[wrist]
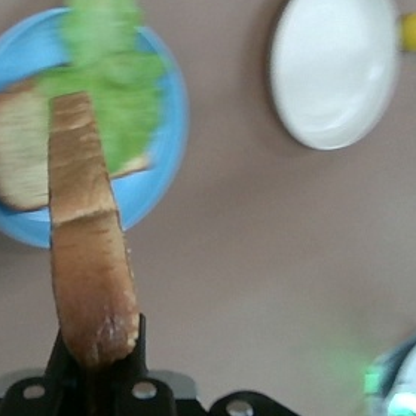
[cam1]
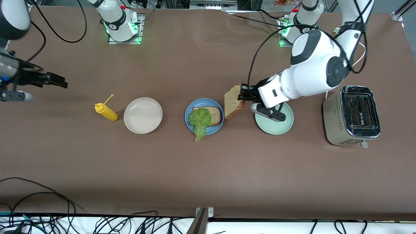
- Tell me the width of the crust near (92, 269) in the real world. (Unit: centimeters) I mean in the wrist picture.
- 1.7 centimeters.
